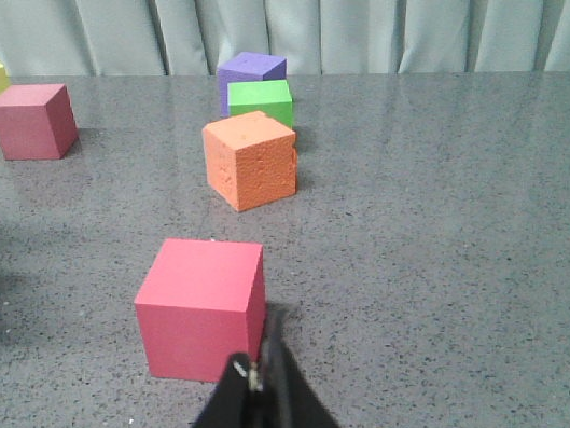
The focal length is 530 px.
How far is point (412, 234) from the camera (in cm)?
42.4
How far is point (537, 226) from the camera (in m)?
0.424
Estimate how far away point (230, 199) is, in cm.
46.9
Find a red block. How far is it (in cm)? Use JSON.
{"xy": [200, 302], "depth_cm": 28.2}
